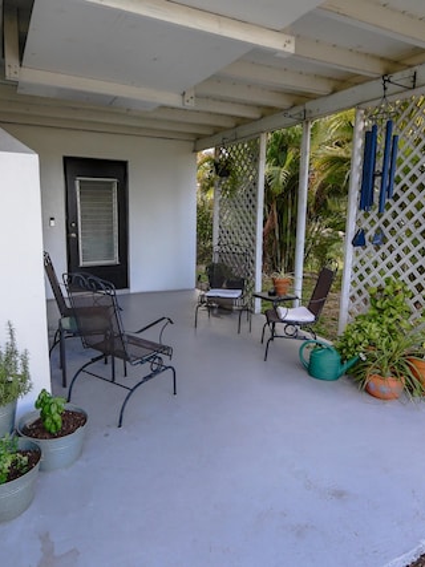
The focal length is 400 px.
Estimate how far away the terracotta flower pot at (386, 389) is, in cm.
287.1
